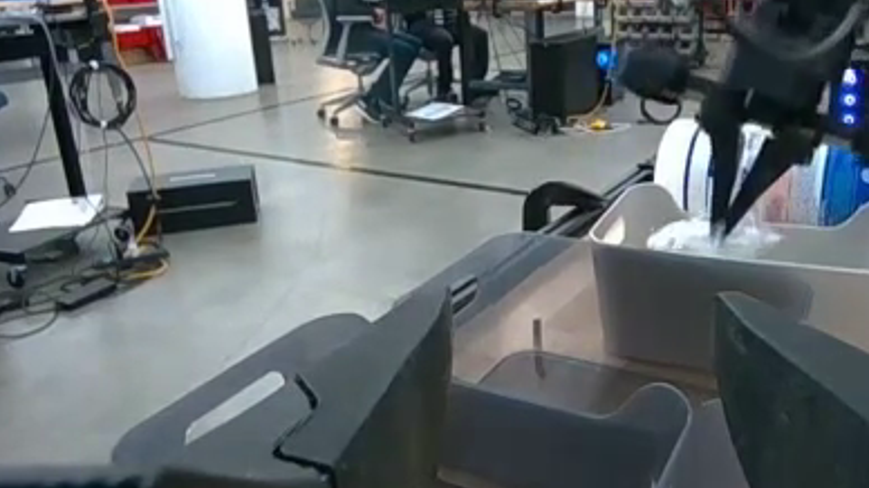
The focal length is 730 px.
Operator: Give the along-axis distance from the fingertip plane to the white plastic bin at 641,294. Measure in meters.
Robot: 0.239 m
Operator: What side-to-side motion aligns the claw with the white plastic bin at 641,294? Measure in meters.
Robot: Right: 0.054 m
